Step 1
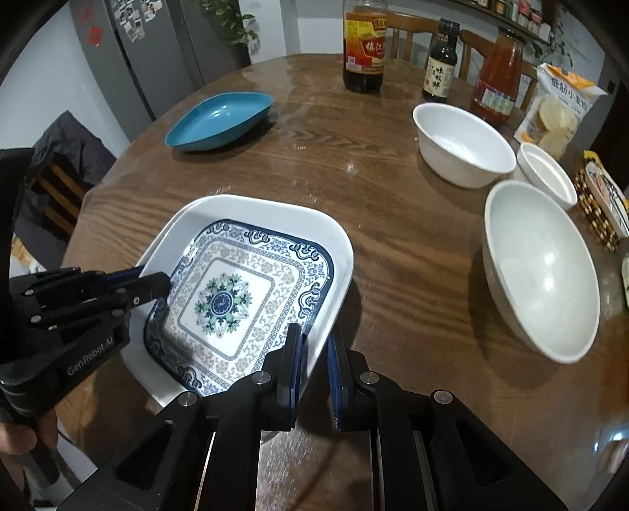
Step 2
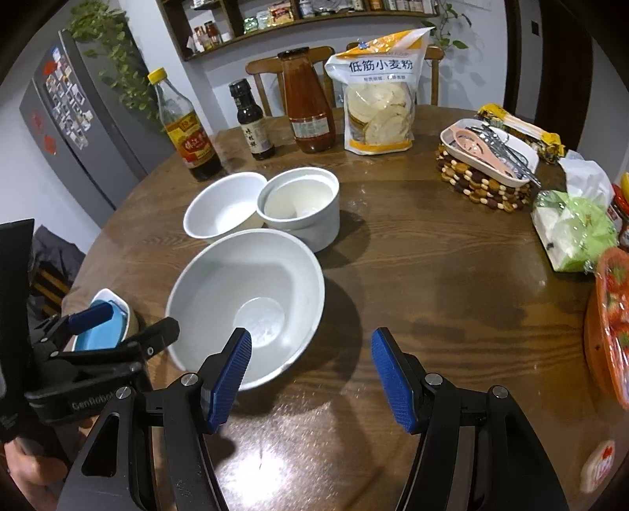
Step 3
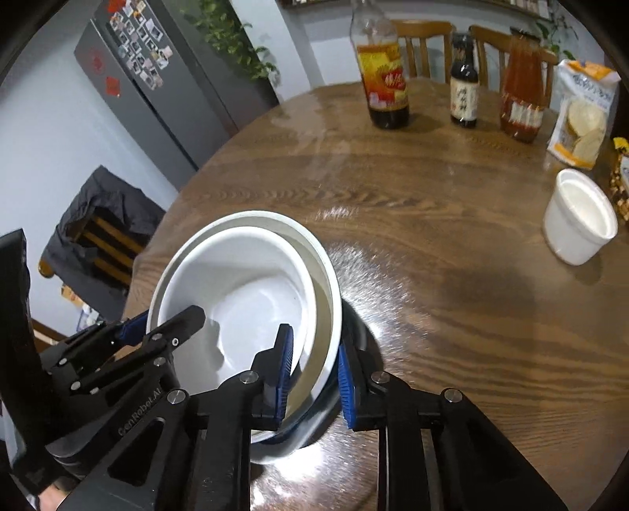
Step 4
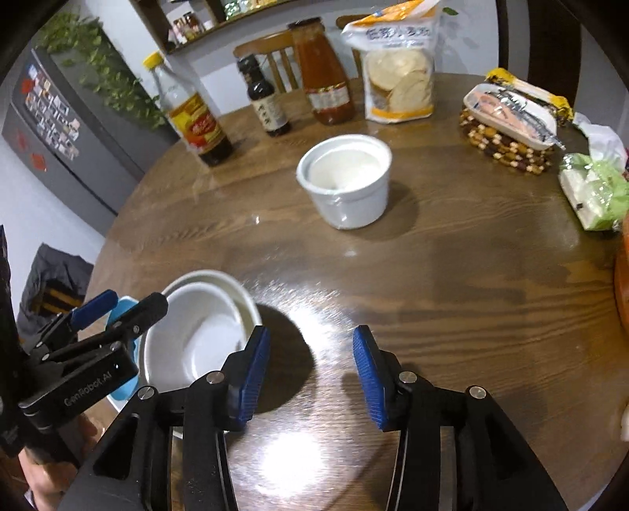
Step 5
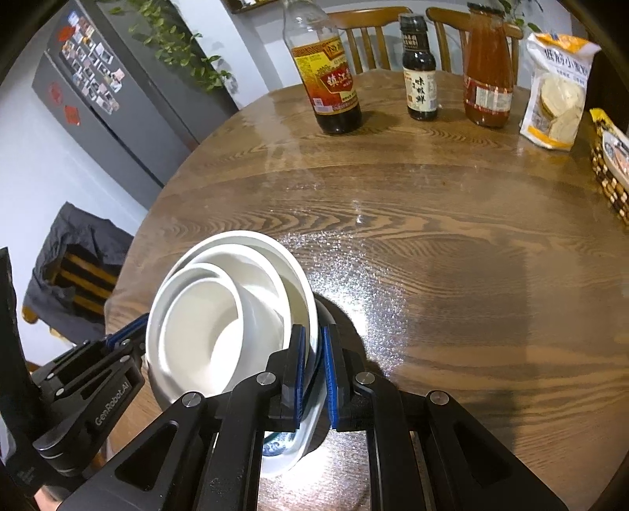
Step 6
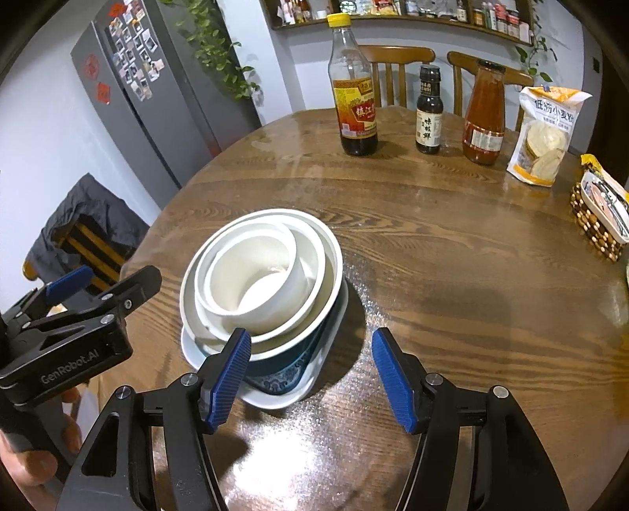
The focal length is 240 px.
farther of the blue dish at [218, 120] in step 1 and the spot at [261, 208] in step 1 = The blue dish at [218, 120] in step 1.
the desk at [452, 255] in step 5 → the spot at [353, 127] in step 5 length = 0.220 metres.
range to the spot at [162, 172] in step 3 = 1.458 metres.
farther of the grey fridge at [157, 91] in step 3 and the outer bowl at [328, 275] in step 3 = The grey fridge.
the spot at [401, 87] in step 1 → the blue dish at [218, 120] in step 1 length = 0.311 metres.
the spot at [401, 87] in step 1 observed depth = 0.315 metres.
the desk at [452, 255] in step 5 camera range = 0.180 metres.
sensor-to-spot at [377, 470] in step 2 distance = 0.135 metres.
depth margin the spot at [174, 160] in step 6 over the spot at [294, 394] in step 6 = 0.956 metres.
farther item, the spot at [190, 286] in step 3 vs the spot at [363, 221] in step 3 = The spot at [363, 221] in step 3.
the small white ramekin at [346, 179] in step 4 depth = 0.249 metres.
